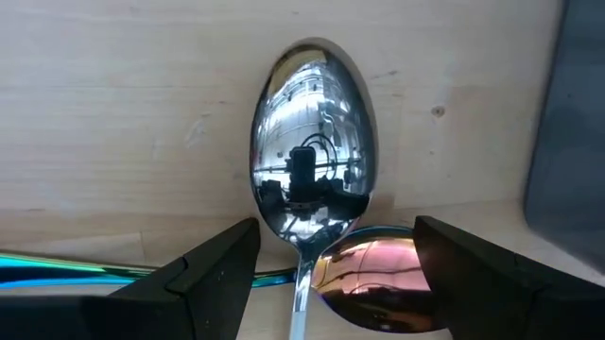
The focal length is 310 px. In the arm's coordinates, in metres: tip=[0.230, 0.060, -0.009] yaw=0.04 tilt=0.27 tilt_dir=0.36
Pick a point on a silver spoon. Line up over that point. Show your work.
Silver spoon: pixel (312, 189)
Where the gripper would land: (333, 226)
Error right in the picture ~ -0.010 m
Error up in the picture ~ 0.018 m
Picture right, in the arm's axes = (cos(yaw), sin(yaw)) = (cos(0.04), sin(0.04)) = (0.999, 0.040)
Picture up, in the arm's axes = (-sin(yaw), cos(yaw)) = (-0.040, 0.999)
Move = error right * picture right + error up * picture up = -0.010 * (0.999, 0.040) + 0.018 * (-0.040, 0.999) = (-0.011, 0.018) m
Goal = tip + move = (0.230, 0.060) + (-0.011, 0.018) = (0.219, 0.078) m
Length of the move = sqrt((-0.011)**2 + 0.018**2) = 0.021 m
Already lined up (within 0.02 m)? 0.021 >= 0.02, so no
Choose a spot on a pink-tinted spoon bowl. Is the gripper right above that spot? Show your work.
Pink-tinted spoon bowl: pixel (372, 279)
Where the gripper would land: (333, 226)
Error right in the picture ~ 0.012 m
Error up in the picture ~ -0.018 m
Picture right, in the arm's axes = (cos(yaw), sin(yaw)) = (cos(0.04), sin(0.04)) = (0.999, 0.040)
Picture up, in the arm's axes = (-sin(yaw), cos(yaw)) = (-0.040, 0.999)
Move = error right * picture right + error up * picture up = 0.012 * (0.999, 0.040) + (-0.018) * (-0.040, 0.999) = (0.013, -0.018) m
Goal = tip + move = (0.230, 0.060) + (0.013, -0.018) = (0.243, 0.042) m
Length of the move = sqrt(0.013**2 + (-0.018)**2) = 0.022 m
Lined up (within 0.02 m)? 0.022 >= 0.02, so no
